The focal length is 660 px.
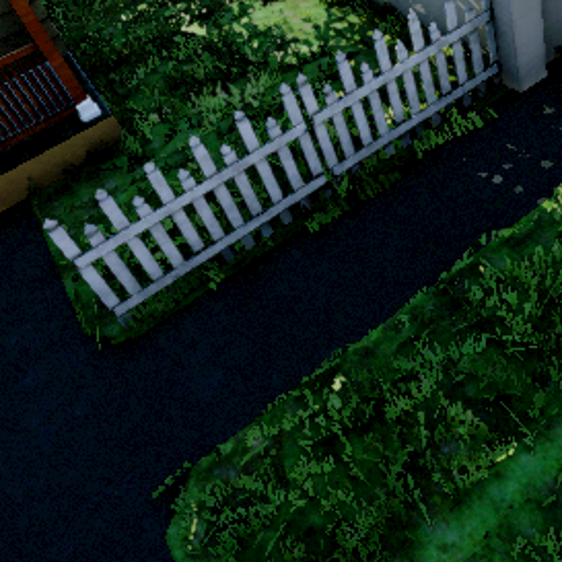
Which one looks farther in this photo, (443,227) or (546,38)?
(546,38)

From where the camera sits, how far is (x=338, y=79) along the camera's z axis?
6.76m

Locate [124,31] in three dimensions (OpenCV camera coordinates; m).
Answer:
(-2.15, -3.48, 9.03)

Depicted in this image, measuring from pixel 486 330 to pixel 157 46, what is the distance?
5.80 meters

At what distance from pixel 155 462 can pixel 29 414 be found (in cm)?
121

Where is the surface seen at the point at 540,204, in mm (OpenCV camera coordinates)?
(2041, -593, 4935)

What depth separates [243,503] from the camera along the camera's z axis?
4.40m

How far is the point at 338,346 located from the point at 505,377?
46.0 inches

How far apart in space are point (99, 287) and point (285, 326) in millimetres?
1411

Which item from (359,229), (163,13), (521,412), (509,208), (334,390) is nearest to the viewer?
(521,412)

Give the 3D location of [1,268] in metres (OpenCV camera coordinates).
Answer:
(-2.49, -0.19, 6.50)

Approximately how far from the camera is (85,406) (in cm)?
527

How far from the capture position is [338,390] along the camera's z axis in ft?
15.1

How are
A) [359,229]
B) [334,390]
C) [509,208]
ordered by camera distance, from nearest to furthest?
1. [334,390]
2. [509,208]
3. [359,229]

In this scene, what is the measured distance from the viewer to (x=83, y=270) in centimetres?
510

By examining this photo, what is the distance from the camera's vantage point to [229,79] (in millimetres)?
7341

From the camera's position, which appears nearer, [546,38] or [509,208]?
[509,208]

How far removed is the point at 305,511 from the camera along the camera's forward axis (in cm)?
424

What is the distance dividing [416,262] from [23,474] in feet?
10.0

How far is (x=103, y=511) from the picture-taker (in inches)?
185

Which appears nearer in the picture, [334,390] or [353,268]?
[334,390]

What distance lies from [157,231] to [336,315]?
4.90 feet

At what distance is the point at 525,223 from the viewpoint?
488 cm
